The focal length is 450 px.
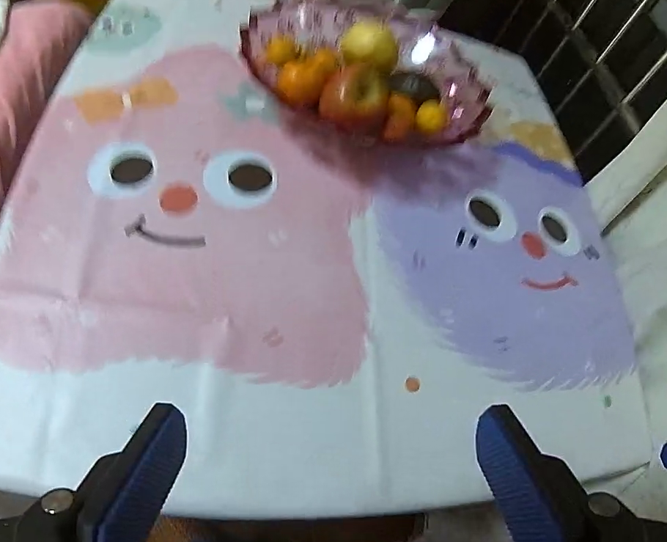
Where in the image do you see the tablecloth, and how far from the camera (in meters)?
(300,310), 0.358 meters

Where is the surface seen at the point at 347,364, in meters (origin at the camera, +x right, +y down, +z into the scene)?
(0.011, 0.072, 0.347)

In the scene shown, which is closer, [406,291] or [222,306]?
[222,306]

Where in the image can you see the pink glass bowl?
(465, 123)

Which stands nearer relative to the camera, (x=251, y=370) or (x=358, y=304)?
(x=251, y=370)

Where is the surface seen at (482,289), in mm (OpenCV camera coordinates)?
(142, 17, 415)

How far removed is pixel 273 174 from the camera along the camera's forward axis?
1.362 ft

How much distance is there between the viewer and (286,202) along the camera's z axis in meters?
0.404

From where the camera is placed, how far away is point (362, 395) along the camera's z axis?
0.338 m

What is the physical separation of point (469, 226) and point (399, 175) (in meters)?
0.089

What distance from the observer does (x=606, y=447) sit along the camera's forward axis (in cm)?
37.0

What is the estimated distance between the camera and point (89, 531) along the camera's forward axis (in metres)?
0.066

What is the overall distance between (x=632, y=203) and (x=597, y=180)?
59 millimetres

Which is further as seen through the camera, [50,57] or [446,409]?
[50,57]

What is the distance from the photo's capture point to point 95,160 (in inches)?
14.77

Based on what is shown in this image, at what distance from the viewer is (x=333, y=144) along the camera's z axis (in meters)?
0.453

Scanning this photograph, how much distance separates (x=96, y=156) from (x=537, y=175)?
0.505 meters

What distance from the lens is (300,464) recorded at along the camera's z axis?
30.2 cm

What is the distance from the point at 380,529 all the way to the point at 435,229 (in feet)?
2.485
